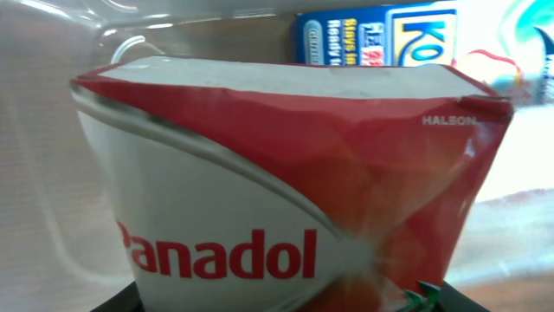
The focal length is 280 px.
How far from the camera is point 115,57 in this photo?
0.537 ft

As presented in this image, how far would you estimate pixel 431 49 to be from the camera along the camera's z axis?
0.504ft

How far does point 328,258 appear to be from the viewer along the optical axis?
0.054m

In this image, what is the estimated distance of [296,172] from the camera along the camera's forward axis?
1.94 inches

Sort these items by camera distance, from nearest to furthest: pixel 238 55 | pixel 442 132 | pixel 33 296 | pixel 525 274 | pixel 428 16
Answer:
1. pixel 442 132
2. pixel 428 16
3. pixel 238 55
4. pixel 33 296
5. pixel 525 274

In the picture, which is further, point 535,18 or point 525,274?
point 525,274

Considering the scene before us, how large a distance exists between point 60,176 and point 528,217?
0.357 m

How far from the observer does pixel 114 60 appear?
0.537 ft

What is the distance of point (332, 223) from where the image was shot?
0.052m

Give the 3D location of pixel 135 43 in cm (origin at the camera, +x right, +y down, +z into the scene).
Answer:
(-8.4, -6.6, 16.3)

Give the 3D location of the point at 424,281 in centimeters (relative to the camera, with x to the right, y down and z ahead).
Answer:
(3.2, 2.7, 6.1)

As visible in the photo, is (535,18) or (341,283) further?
(535,18)

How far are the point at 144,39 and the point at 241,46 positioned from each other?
5.6cm

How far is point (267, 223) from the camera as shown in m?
0.051

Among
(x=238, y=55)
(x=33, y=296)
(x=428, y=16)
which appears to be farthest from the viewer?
(x=33, y=296)

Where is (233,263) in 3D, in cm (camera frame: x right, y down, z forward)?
(-0.9, 2.0, 5.4)

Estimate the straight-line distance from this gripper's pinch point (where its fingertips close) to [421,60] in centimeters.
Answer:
13.3

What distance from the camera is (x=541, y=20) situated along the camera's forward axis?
6.23 inches

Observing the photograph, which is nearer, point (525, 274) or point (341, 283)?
point (341, 283)

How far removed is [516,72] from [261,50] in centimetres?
15.3

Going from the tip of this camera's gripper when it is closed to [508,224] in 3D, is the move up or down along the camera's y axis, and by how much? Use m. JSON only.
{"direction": "down", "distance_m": 0.023}

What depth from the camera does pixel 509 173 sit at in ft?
0.715

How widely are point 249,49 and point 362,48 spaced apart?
6.7 cm

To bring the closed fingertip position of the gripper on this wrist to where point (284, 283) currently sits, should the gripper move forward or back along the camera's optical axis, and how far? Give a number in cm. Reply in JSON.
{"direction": "back", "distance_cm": 4.0}

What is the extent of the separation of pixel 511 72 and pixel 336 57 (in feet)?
0.359

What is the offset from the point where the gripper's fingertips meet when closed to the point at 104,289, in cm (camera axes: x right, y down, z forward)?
(-12.5, 6.1, 10.4)

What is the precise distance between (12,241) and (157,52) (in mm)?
156
